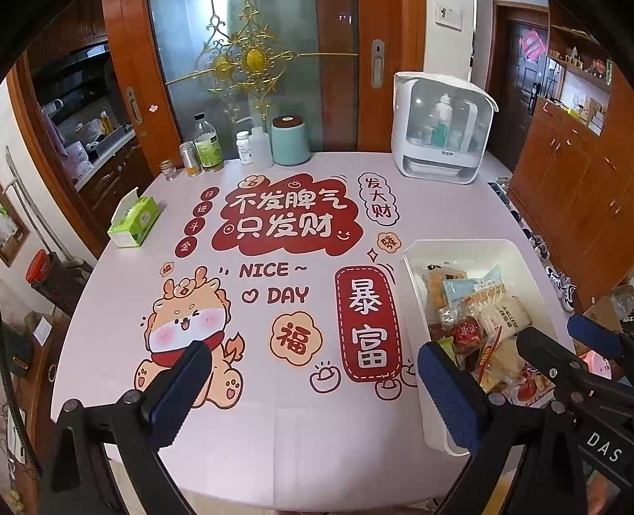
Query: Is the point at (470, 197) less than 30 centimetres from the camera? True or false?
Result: false
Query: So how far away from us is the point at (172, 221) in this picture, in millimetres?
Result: 580 millimetres
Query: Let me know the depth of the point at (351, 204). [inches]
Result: 22.8 inches
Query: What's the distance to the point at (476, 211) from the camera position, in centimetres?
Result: 56.2 centimetres
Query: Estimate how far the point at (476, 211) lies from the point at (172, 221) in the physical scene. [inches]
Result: 31.1 inches
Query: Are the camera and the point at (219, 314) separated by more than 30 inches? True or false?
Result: false
